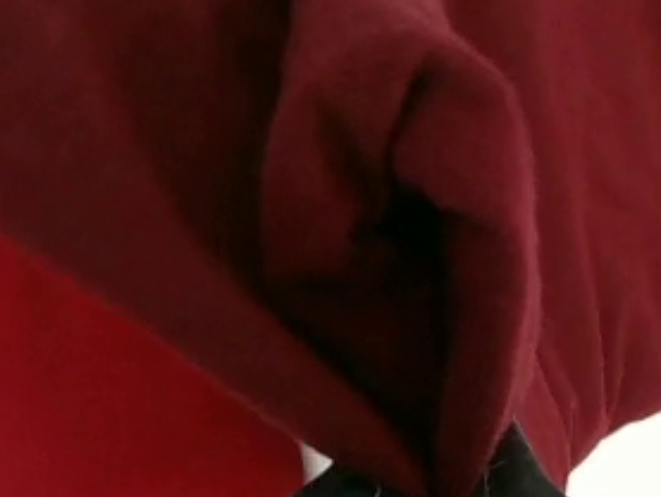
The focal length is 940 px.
Q1. What's the distance to point [507, 467] from the camera position?
A. 10.7 centimetres
B. 21.6 centimetres
C. 43.9 centimetres
D. 5.3 centimetres
A1. A.

Q2. Looking at this photo, what's the depth of point [592, 488]?
A. 20.1 centimetres
B. 34.5 centimetres
A2. B.

Q3. Give an estimate of the distance between point [363, 474] and point [619, 459].
A. 113.9 centimetres
B. 26.5 centimetres
C. 236.2 centimetres
D. 54.9 centimetres
A3. B.

Q4. Could you estimate how much farther point [619, 459] is from the camera than point [363, 474]?
A. 23.6 centimetres
B. 13.0 centimetres
A4. A.

Q5. Straight-line distance, point [592, 488] to point [507, 467]?
A. 26.0 centimetres
B. 42.0 centimetres
A5. A.

